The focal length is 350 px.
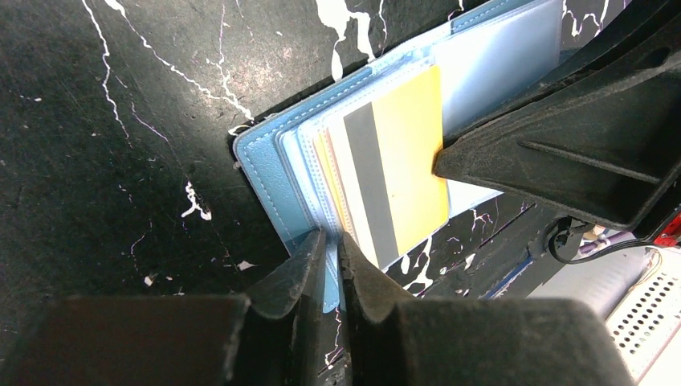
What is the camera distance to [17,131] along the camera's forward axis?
3.30 inches

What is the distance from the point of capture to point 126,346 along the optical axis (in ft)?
0.101

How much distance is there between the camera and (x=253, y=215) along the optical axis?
0.131 m

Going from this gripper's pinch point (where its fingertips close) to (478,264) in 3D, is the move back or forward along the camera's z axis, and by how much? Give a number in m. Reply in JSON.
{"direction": "forward", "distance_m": 0.108}

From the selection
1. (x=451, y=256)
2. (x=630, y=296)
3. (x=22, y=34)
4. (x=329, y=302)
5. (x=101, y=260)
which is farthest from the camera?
(x=630, y=296)

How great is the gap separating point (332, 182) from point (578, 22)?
186 mm

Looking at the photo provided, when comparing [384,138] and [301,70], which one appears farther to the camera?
[384,138]

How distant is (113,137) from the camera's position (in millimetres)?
96

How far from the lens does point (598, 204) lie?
144mm

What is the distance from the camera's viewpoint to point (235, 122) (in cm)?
11.3

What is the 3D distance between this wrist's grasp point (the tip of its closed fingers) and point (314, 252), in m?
0.031

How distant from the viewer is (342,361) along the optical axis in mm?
209

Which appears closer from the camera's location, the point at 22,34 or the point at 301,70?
the point at 22,34

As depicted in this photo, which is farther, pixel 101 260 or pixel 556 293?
pixel 556 293

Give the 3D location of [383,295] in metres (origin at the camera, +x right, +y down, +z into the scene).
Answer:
(0.011, 0.023, 0.081)

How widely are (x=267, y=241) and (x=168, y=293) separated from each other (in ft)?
0.132

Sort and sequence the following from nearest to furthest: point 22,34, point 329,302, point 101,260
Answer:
point 22,34
point 101,260
point 329,302

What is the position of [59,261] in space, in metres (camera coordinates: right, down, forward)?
(-0.080, 0.019, 0.100)

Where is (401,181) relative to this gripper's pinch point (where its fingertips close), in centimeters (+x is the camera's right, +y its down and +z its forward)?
(3.2, -2.4, 0.5)

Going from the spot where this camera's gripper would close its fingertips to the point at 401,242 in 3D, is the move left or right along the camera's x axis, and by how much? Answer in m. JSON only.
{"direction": "right", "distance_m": 0.035}

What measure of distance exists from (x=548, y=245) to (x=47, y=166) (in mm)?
362

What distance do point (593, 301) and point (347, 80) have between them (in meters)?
0.608

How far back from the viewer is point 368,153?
0.451 feet

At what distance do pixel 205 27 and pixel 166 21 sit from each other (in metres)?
0.010

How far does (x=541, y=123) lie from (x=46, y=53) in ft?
0.525

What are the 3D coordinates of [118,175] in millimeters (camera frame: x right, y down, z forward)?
(-63, -6, 100)

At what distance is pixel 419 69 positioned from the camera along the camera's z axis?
0.137 m
